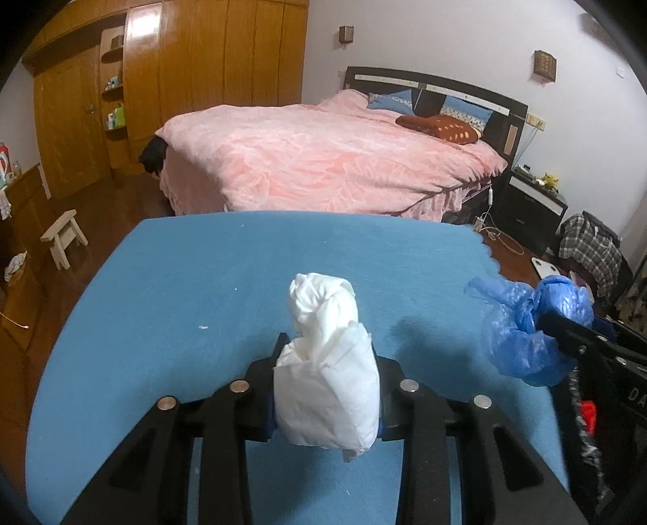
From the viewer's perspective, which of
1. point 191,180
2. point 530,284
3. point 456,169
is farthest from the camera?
point 530,284

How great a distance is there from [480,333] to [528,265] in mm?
1524

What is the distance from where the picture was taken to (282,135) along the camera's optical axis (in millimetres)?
559

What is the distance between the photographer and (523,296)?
127mm

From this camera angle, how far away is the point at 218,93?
6.831 feet

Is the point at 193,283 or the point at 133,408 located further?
the point at 193,283

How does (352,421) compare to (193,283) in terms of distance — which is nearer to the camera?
(352,421)

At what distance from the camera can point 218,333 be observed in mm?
208

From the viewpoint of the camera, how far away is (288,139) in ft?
1.79

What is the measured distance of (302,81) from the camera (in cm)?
262.6

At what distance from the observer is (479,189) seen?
3.783ft

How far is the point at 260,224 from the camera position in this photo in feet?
1.12

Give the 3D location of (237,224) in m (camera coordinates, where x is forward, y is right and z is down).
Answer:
(0.340, -0.124, -0.074)

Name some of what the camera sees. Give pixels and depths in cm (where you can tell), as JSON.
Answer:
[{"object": "blue tablecloth", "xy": [201, 282], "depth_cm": 25.2}, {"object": "small wooden stool", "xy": [62, 238]}, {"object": "crumpled white tissue wad", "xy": [327, 363], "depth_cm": 7.2}, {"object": "blue bag", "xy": [525, 323], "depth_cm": 11.4}]

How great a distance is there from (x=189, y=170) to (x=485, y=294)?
92.2 cm

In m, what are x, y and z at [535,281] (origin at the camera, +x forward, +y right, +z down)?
(1.095, 1.282, 0.037)

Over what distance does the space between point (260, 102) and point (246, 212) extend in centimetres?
305.5

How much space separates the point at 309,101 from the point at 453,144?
2452 millimetres
